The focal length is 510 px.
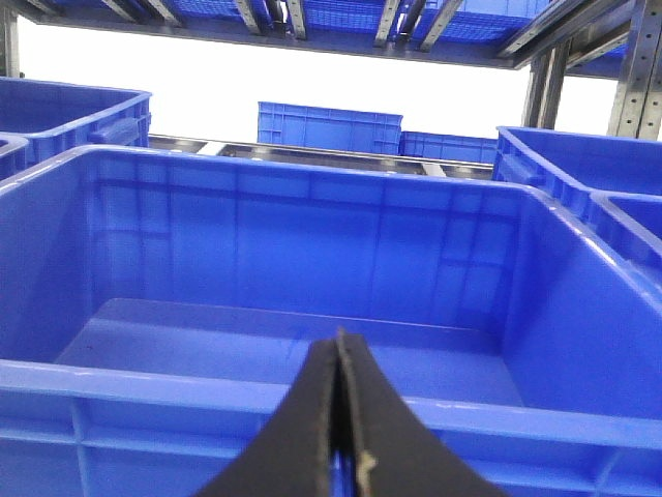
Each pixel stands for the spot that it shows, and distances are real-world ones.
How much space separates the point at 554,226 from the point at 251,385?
31.3cm

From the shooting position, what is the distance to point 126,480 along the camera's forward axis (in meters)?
0.212

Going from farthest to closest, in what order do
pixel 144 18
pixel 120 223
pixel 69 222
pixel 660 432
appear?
1. pixel 144 18
2. pixel 120 223
3. pixel 69 222
4. pixel 660 432

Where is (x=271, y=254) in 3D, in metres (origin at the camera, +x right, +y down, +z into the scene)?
(-0.056, 0.017, 0.505)

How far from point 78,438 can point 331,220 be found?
32.4cm

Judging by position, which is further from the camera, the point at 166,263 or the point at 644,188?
the point at 644,188

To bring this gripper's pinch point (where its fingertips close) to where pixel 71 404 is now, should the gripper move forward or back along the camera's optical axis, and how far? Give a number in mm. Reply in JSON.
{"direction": "forward", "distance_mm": 72}

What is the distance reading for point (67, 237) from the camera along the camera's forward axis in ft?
1.428

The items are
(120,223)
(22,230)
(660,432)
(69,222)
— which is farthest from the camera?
(120,223)

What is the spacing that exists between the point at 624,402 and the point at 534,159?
366 millimetres

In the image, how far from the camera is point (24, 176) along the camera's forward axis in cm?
38.1

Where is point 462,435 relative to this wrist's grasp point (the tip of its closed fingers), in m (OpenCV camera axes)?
(0.048, 0.043, 0.076)

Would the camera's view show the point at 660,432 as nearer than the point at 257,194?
Yes

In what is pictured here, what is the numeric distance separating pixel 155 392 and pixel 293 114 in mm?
1397

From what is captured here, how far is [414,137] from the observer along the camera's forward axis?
181.4 cm

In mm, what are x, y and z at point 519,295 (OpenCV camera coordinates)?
(176, 54, 470)

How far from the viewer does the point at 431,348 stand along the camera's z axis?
499 millimetres

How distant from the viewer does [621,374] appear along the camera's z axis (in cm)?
30.7

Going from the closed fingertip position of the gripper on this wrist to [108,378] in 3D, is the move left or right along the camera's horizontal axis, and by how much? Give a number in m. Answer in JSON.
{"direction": "left", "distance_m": 0.084}

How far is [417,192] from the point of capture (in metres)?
0.480

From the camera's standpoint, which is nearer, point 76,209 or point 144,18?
point 76,209

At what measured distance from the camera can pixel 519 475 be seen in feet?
0.667

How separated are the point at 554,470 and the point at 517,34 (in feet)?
6.317

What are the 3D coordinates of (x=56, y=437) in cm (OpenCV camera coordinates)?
(-10.5, 7.8, 19.9)

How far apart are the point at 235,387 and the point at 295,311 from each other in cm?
34.0

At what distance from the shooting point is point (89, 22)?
80.88 inches

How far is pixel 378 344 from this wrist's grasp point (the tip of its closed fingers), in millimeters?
391
